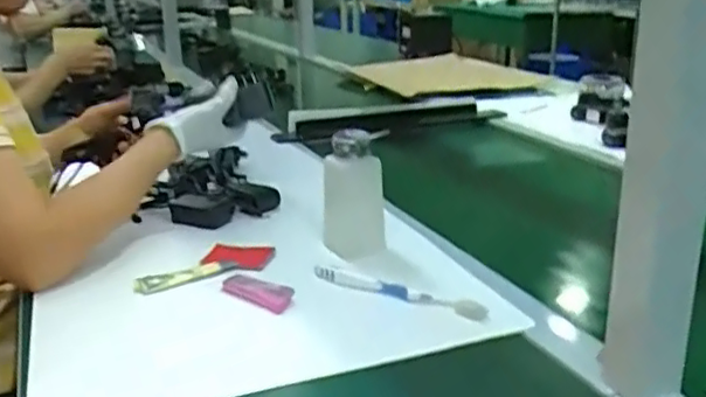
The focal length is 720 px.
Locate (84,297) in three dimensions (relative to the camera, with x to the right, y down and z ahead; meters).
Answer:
(-0.270, 0.099, 0.724)

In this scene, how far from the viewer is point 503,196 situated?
1604 mm

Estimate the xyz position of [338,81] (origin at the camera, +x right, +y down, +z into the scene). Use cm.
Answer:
(-4.4, -35.3, 215.9)

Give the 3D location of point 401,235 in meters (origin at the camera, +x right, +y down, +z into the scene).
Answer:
(0.056, 0.042, 0.830)

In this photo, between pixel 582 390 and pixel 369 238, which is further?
pixel 369 238

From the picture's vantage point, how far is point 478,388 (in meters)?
0.590

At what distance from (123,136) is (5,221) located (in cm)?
17.9

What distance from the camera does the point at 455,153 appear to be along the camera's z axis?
4.772 ft

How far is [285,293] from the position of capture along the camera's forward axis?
665 mm

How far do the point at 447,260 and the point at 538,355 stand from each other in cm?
23.6

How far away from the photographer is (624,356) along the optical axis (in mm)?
546

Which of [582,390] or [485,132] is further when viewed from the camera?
[485,132]

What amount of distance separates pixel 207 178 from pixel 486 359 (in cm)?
55.1

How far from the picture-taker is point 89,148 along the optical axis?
0.924m

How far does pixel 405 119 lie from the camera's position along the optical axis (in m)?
1.337

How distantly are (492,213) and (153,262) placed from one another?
1007 millimetres

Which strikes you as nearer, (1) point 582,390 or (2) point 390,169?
(1) point 582,390

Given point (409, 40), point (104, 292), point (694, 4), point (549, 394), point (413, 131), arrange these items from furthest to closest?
1. point (409, 40)
2. point (413, 131)
3. point (104, 292)
4. point (549, 394)
5. point (694, 4)

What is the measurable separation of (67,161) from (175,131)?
0.187 meters

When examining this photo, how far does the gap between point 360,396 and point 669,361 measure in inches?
9.14

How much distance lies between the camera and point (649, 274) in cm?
51.7

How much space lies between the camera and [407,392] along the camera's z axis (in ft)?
1.893

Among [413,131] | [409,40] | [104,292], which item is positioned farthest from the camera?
[409,40]
